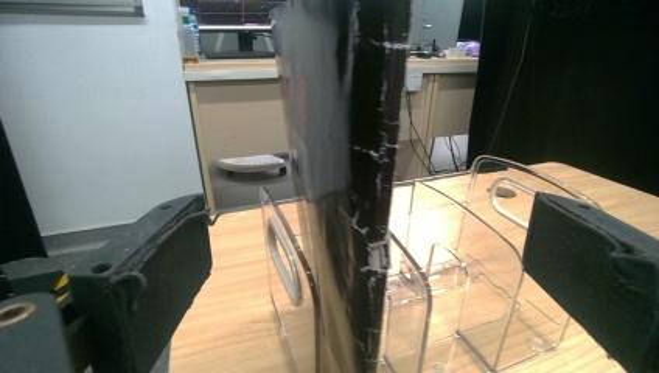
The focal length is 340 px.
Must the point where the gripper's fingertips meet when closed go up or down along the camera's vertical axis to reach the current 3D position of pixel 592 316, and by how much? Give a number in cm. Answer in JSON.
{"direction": "down", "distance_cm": 2.0}

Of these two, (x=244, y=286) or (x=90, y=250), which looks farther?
(x=90, y=250)

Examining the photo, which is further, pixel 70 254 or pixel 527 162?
pixel 527 162

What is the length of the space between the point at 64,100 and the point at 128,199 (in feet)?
1.495

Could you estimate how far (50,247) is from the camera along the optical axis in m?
1.429

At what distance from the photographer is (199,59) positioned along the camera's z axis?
1449mm

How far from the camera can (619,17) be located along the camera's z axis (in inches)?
50.36

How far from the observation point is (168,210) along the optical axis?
0.264ft

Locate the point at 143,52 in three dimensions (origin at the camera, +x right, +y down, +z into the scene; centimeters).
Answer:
(-70.6, -51.0, 126.9)

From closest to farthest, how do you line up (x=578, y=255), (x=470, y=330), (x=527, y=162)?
1. (x=578, y=255)
2. (x=470, y=330)
3. (x=527, y=162)

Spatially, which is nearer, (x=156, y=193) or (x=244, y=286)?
(x=244, y=286)

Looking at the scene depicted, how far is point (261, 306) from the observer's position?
0.356 meters

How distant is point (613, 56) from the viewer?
1.327 m

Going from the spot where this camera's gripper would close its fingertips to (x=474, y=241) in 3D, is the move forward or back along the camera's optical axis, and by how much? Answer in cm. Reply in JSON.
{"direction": "forward", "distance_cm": 16.7}

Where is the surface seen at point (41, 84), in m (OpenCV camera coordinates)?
(-1.049, -0.370, 1.215)

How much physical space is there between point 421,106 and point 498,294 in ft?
5.383

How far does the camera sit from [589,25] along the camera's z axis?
1.360m

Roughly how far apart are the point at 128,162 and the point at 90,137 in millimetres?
160

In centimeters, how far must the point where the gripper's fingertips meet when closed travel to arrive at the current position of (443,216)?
24.7

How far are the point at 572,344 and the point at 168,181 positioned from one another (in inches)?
60.09

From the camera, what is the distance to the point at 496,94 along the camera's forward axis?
1574 millimetres

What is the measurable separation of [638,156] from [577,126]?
249mm

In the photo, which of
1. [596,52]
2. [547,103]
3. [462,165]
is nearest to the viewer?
[596,52]

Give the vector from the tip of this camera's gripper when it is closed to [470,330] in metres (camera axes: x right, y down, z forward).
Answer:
(0.114, 0.120, 0.183)

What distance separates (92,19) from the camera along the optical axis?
1181 mm

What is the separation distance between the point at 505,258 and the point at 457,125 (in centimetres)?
181.4

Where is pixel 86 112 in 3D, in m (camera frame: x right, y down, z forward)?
(-0.942, -0.286, 1.292)
